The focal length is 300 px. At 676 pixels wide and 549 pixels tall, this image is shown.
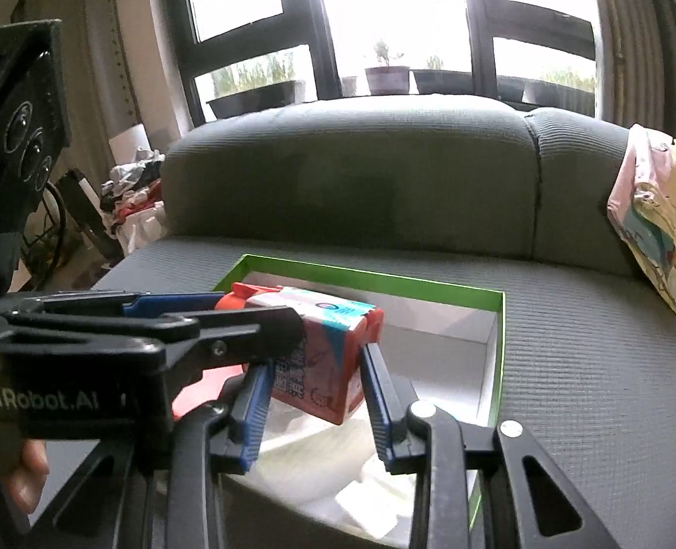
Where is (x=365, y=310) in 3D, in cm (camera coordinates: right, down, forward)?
(1.1, 1.5, 12.2)

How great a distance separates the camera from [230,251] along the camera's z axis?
48.3 cm

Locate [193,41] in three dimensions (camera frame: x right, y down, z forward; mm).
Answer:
(-625, -1049, 925)

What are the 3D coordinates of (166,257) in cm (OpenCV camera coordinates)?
(-31.9, -3.3, 49.6)

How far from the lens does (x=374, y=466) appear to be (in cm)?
15.7

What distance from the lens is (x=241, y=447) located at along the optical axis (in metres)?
0.066

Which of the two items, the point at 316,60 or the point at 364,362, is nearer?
the point at 364,362

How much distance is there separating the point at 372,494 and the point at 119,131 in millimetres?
1584

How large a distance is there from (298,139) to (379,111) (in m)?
0.145

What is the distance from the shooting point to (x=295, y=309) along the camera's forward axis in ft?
0.387

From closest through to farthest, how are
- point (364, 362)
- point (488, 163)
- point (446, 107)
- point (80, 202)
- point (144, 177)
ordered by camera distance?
1. point (364, 362)
2. point (488, 163)
3. point (446, 107)
4. point (144, 177)
5. point (80, 202)

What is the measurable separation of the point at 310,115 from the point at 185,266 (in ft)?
1.126

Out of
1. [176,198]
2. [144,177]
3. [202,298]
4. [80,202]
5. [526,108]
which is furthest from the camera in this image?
[80,202]

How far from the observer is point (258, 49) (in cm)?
93.6

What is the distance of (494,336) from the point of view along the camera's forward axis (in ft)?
0.760

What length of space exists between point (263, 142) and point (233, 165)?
7.9 centimetres

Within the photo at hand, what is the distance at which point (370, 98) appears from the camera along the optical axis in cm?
49.7

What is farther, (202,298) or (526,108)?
(526,108)

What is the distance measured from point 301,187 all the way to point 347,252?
0.139 meters

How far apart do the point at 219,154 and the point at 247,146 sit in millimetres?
71

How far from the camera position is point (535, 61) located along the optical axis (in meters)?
0.708

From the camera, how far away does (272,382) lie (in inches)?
4.10

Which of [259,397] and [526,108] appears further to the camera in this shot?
[526,108]
